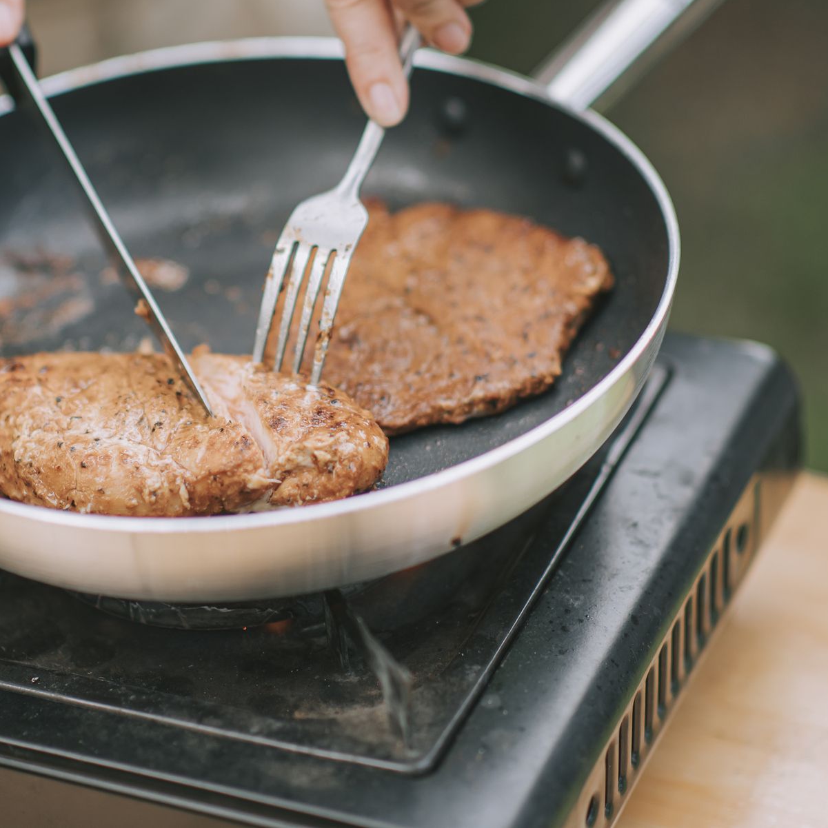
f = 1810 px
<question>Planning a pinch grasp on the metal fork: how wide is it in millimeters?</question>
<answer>22 mm</answer>
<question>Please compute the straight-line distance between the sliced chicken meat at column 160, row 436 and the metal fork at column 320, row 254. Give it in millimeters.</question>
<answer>88 mm</answer>
